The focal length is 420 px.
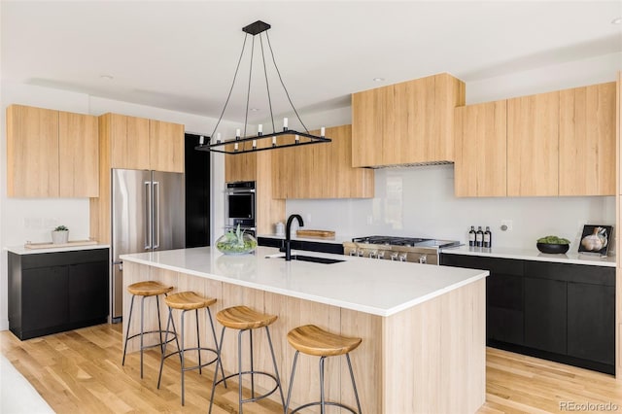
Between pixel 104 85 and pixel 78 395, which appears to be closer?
pixel 78 395

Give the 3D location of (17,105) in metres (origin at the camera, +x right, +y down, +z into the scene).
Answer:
(-3.03, -1.05, 4.29)

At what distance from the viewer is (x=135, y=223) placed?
4.95m

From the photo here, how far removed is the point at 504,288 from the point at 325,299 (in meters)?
2.46

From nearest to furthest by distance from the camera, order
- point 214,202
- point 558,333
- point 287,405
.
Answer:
point 287,405
point 558,333
point 214,202

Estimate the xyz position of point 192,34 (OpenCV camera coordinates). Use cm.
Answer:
(-91, -133, 321)

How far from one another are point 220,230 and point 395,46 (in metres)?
4.11

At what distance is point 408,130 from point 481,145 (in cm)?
75

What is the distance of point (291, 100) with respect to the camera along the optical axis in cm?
520

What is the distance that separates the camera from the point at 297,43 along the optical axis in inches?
133

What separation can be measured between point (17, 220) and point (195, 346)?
2.64m

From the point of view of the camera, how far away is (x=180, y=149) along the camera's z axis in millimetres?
5410

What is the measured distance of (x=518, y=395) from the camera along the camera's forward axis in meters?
2.94

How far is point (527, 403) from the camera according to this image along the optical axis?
2.82m

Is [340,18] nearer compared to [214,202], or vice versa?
[340,18]

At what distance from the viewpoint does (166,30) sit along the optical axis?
3139 mm

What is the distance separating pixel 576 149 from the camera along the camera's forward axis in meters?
3.52

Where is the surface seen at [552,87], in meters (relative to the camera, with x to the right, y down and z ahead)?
(2.31, -1.14, 3.97)

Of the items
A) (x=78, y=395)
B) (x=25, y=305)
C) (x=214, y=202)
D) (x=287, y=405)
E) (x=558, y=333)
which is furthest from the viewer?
(x=214, y=202)

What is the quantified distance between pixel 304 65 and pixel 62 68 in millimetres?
2335

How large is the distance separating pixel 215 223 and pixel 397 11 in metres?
4.45

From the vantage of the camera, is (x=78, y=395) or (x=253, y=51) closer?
(x=78, y=395)

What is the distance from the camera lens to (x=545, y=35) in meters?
3.25
